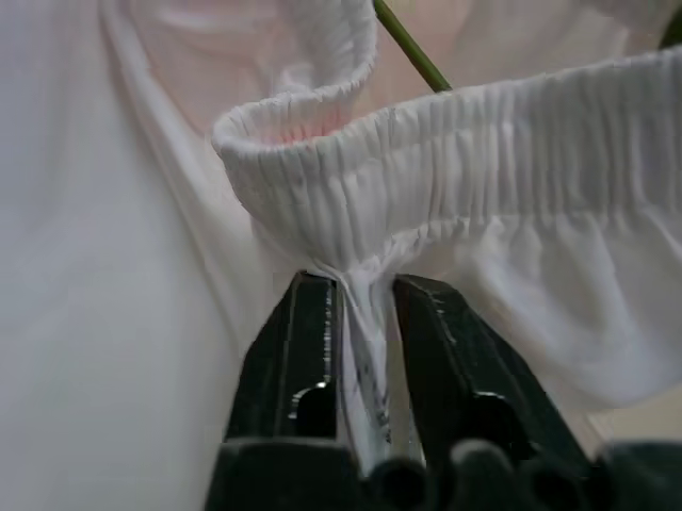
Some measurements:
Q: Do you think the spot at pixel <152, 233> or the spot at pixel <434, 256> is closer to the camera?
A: The nearer one is the spot at pixel <434, 256>.
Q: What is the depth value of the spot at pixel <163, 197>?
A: Looks like 19.3 cm.
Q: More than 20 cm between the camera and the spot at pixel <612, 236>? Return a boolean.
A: False
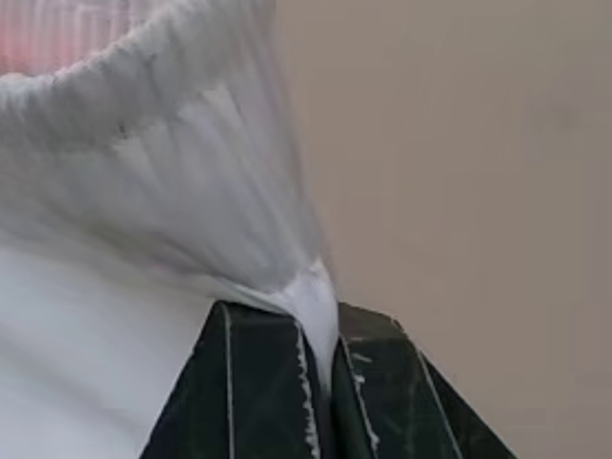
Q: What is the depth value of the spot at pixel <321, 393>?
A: Looks like 7.1 cm.
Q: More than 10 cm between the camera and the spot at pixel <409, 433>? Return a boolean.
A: False
